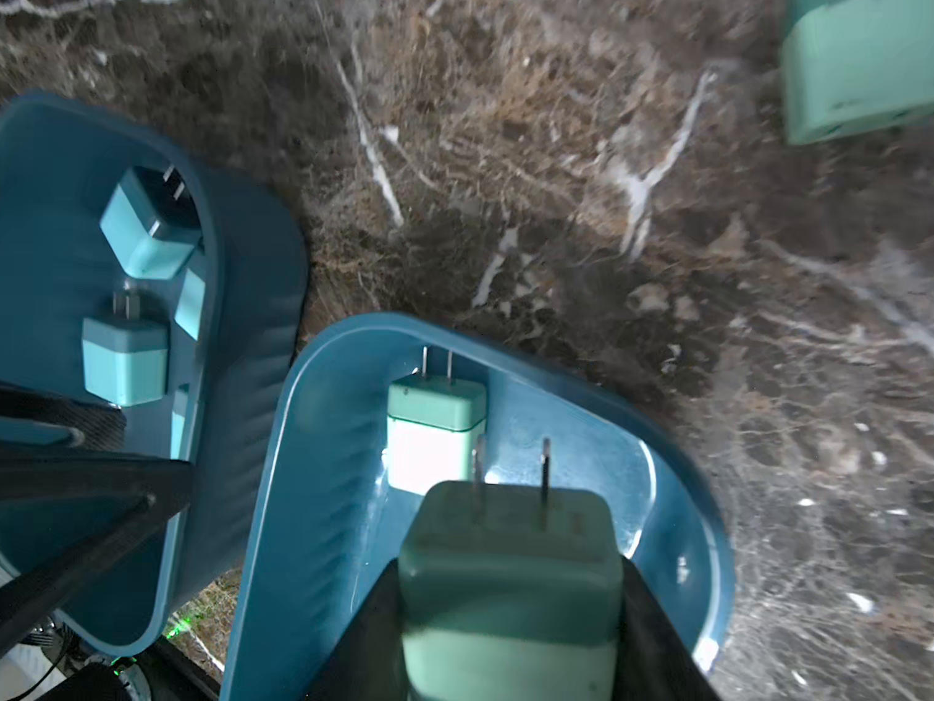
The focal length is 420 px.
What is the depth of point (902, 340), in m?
0.151
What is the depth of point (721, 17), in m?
0.159
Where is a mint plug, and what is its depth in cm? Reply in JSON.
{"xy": [508, 620], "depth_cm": 7.1}
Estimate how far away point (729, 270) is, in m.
0.166
